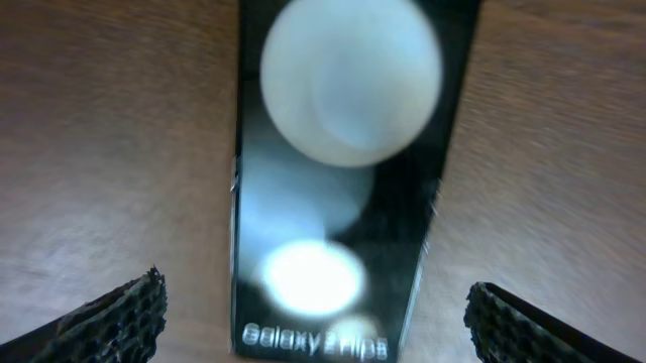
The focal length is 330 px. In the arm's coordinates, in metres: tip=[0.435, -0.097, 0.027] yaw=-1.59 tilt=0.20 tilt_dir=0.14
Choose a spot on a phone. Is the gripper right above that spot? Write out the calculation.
Phone: at (330, 222)
Spot straight below the gripper: (323, 247)
Gap right in the picture ≈ 0.002 m
Gap up in the picture ≈ 0.011 m
Picture right, in the arm's axes = (cos(yaw), sin(yaw)) = (cos(-1.59), sin(-1.59)) = (-0.019, -1.000)
Picture up, in the arm's axes = (-sin(yaw), cos(yaw)) = (1.000, -0.019)
Move = gap right × picture right + gap up × picture up = 0.002 × (-0.019, -1.000) + 0.011 × (1.000, -0.019) = (0.011, -0.002) m
New position = tip + move = (0.435, -0.097) + (0.011, -0.002) = (0.446, -0.099) m
Length of the move = √(0.011² + (-0.002)²) = 0.011 m
Lined up (within 0.02 m)? 0.011 < 0.02, so yes
